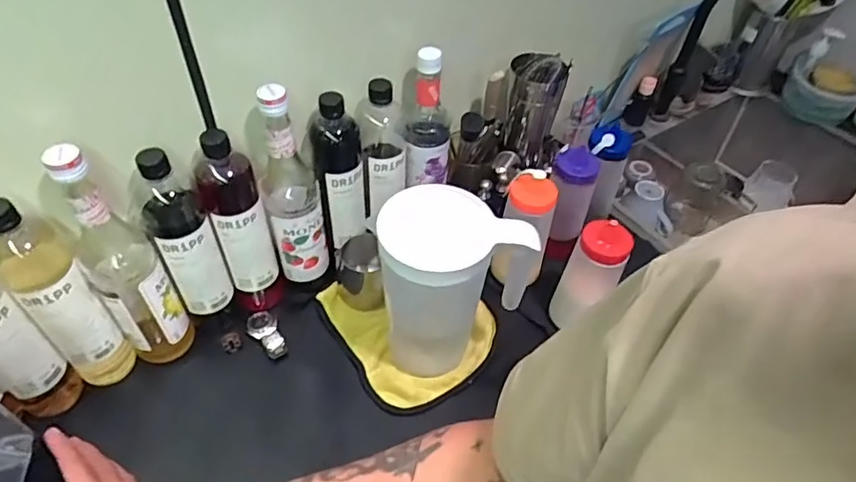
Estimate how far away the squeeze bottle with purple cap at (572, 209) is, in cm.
81.7
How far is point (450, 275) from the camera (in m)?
0.596
